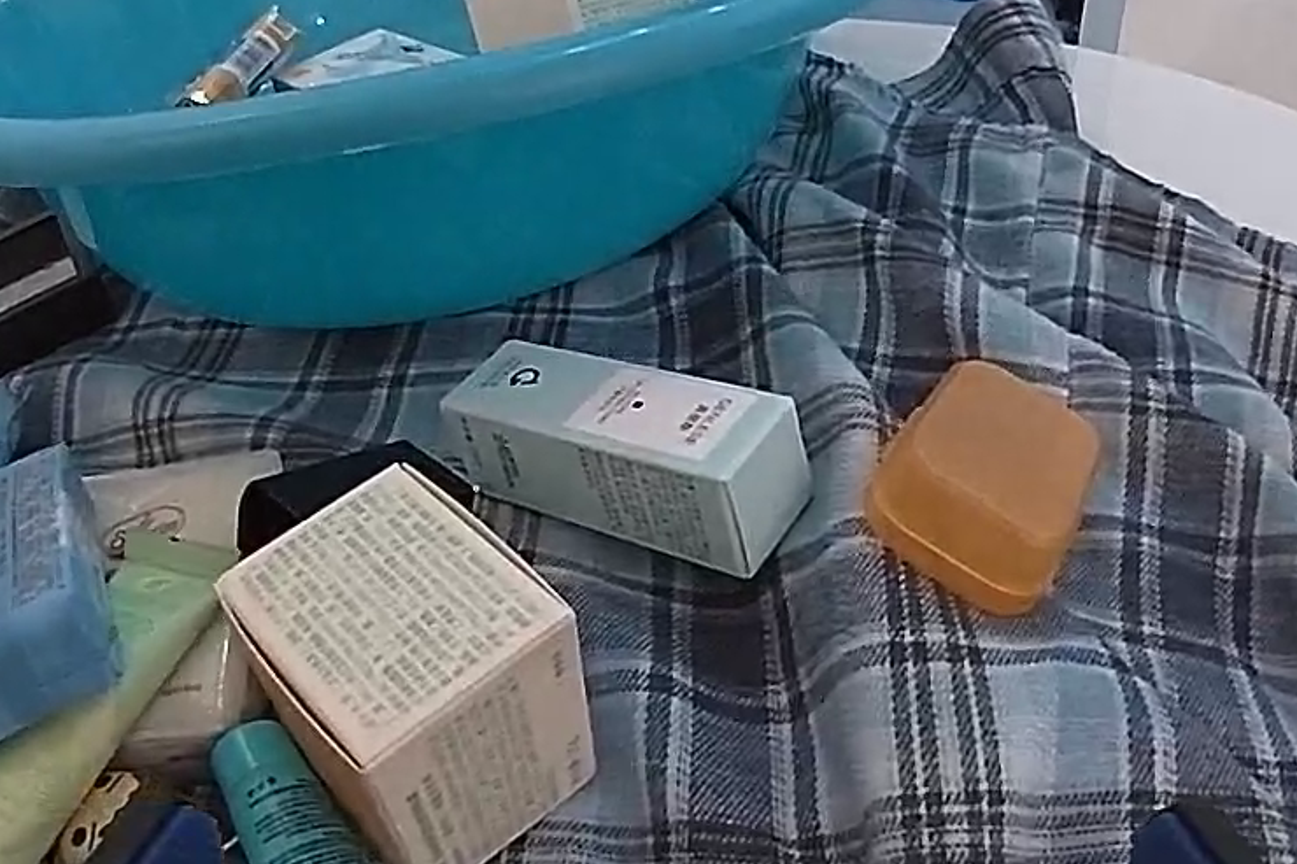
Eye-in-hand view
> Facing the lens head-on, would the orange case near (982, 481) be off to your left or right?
left
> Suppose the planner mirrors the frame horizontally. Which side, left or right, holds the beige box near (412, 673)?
right
